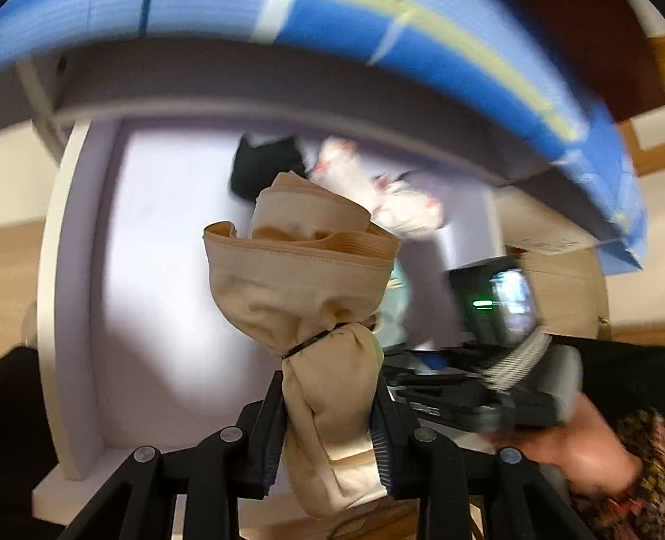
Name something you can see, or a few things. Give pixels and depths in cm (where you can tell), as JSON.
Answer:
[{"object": "blue patterned cover", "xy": [381, 42]}, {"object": "drawer", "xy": [168, 255], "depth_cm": 26.6}]

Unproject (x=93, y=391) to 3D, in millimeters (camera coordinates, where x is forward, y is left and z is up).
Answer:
(202, 245, -116)

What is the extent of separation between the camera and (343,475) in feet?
0.292

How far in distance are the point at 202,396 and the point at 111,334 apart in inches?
4.60

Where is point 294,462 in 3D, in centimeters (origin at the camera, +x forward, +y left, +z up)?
(9.1, 1.4, -7.2)

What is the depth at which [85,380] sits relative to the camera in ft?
0.626

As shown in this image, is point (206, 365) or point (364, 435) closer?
point (364, 435)

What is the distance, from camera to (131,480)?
0.143 feet

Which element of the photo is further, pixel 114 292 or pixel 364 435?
pixel 114 292

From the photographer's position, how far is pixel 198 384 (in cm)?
26.4

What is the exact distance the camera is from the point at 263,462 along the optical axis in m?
0.063

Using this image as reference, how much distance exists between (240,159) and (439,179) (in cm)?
29.5

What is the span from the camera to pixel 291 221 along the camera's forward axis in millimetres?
100

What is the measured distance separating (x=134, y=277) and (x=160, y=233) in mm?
53

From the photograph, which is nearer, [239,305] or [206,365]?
[239,305]

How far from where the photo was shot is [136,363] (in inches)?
9.27

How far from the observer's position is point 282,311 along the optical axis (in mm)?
93
